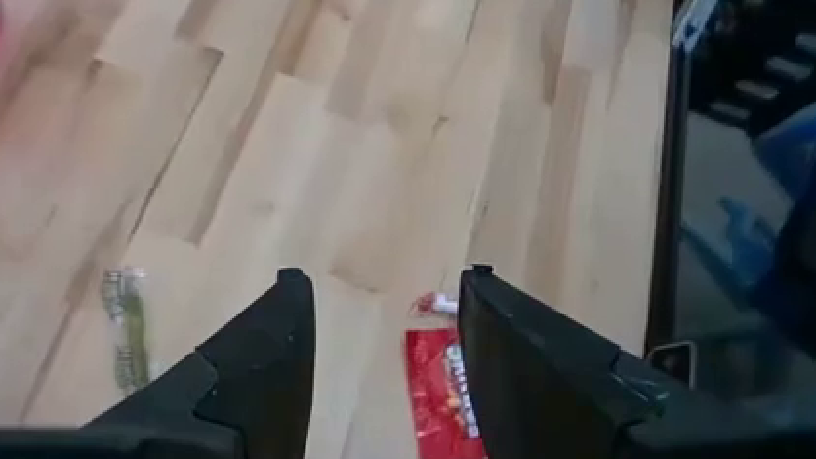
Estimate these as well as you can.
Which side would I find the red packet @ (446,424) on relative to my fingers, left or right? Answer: right
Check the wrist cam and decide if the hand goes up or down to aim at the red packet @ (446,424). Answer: down
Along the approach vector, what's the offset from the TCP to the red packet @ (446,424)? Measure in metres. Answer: 0.229m
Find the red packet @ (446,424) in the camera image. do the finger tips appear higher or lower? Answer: higher
